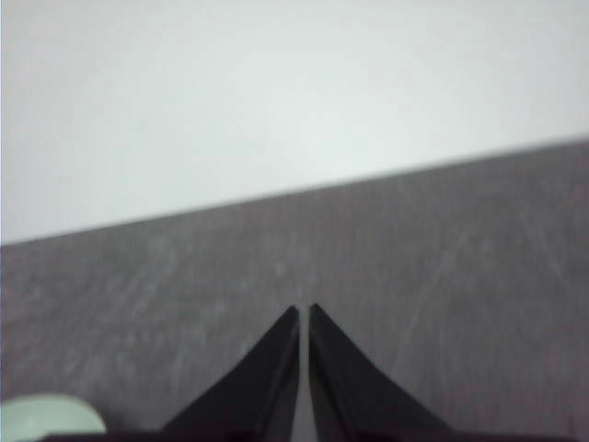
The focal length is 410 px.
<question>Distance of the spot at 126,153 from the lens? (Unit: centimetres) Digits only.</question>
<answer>70.2</answer>
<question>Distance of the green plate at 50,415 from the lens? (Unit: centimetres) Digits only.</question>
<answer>31.2</answer>
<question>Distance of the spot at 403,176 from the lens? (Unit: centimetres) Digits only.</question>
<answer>69.5</answer>
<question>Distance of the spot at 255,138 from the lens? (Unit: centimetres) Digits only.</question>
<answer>69.2</answer>
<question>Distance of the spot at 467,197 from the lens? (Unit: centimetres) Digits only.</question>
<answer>56.7</answer>
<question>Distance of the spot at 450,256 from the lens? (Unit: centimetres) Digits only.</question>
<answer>43.9</answer>
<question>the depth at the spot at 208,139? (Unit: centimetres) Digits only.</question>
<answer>69.2</answer>
